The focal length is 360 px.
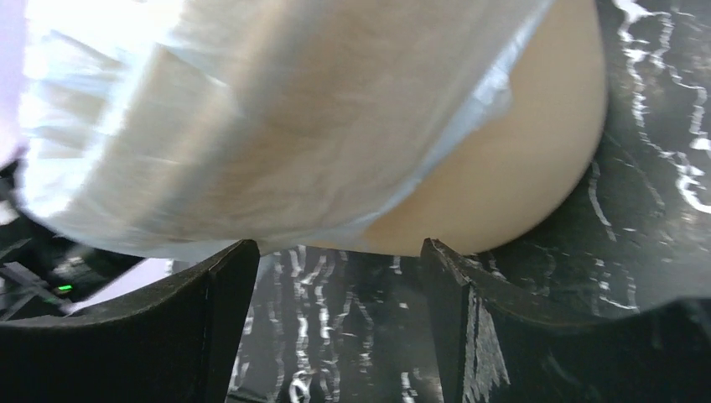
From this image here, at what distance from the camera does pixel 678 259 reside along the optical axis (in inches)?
7.69

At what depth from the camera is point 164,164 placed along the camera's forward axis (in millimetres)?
107

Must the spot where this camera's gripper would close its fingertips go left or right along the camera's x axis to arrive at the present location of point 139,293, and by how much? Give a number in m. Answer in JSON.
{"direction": "left", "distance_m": 0.044}

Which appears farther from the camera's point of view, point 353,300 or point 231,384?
point 231,384

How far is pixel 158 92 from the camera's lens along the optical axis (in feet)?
0.309

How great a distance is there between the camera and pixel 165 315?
0.078 m

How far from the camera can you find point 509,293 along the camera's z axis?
0.295 feet

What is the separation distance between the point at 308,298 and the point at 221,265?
28.6 cm

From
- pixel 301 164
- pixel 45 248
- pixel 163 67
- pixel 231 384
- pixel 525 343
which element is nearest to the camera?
pixel 525 343

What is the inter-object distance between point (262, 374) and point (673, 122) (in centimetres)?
43.2

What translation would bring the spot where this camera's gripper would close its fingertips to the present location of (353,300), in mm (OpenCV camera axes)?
(5, 73, 197)

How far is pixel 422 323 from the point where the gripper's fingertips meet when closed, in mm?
174

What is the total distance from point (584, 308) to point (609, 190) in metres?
0.075

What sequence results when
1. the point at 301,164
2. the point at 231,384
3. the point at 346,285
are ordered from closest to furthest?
the point at 301,164
the point at 346,285
the point at 231,384

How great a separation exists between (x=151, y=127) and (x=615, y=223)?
0.246 metres

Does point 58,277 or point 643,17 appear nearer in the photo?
point 643,17

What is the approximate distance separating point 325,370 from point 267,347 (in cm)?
10.0

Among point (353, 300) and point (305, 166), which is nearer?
point (305, 166)

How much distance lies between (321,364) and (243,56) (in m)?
0.331

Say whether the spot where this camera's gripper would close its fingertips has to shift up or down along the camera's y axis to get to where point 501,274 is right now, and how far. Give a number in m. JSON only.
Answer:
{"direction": "down", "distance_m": 0.032}

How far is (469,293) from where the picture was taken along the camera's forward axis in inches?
3.57

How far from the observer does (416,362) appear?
0.289 metres

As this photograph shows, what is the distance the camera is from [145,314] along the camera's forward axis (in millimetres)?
74

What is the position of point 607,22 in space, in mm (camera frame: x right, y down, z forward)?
(170, -123, 243)

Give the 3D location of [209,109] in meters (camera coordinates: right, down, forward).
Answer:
(-0.039, -0.026, 0.097)

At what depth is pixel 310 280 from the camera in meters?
0.391

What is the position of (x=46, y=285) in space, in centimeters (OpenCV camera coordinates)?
(-23.4, 6.1, 27.2)
